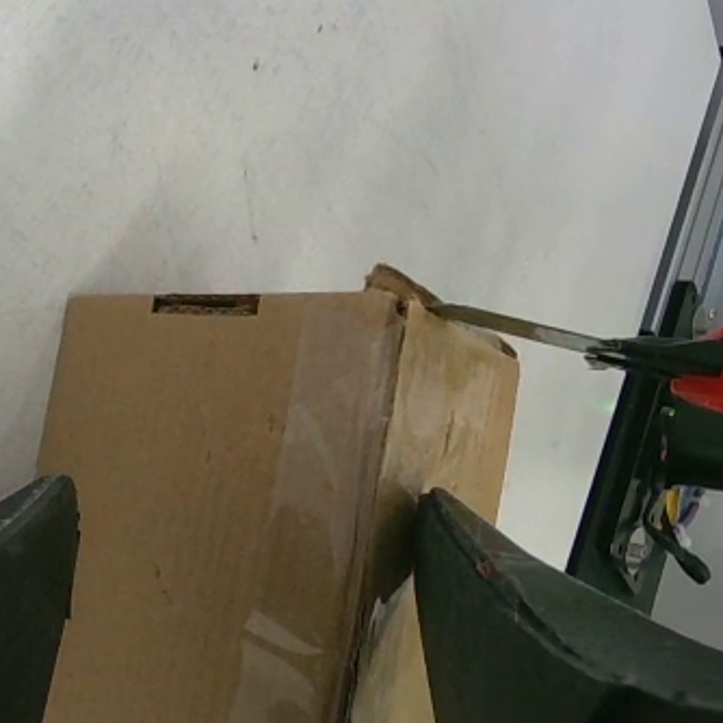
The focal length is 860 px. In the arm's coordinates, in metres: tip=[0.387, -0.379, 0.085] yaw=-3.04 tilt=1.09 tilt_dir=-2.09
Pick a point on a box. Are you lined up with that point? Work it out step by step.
Box: pixel (252, 444)
Going straight down, the gripper lands at: (239, 503)
Gap right in the image ≈ 0.002 m
Gap up in the image ≈ 0.010 m
Image right, in the arm's axes = (cos(yaw), sin(yaw)) = (cos(-3.04), sin(-3.04)) = (-0.995, -0.101)
Image up, in the arm's axes = (-sin(yaw), cos(yaw)) = (0.101, -0.995)
Move = gap right × image right + gap up × image up = 0.002 × (-0.995, -0.101) + 0.010 × (0.101, -0.995) = (-0.001, -0.010) m
Target = tip + move = (0.387, -0.379) + (-0.001, -0.010) = (0.386, -0.389) m
Distance to move = √((-0.001)² + (-0.010)²) = 0.010 m
Lined up (within 0.02 m)? 0.010 < 0.02, so yes
